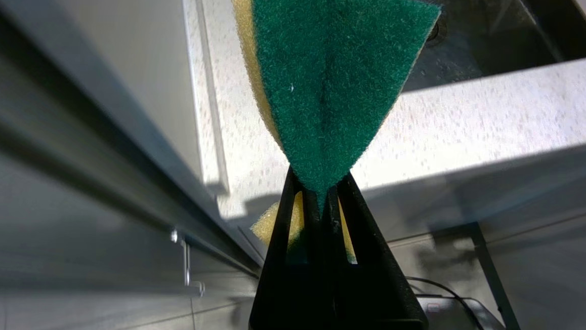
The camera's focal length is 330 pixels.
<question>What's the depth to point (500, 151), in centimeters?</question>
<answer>Somewhere near 33.2 centimeters.</answer>
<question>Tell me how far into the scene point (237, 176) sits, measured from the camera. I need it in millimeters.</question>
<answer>Around 325 millimeters.</answer>
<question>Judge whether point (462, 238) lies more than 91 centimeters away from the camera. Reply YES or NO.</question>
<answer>YES</answer>
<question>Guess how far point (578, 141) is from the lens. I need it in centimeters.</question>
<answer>About 33.9 centimeters.</answer>
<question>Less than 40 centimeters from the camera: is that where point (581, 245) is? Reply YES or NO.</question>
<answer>NO</answer>
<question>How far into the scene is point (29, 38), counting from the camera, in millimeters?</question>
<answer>About 116 millimeters from the camera.</answer>
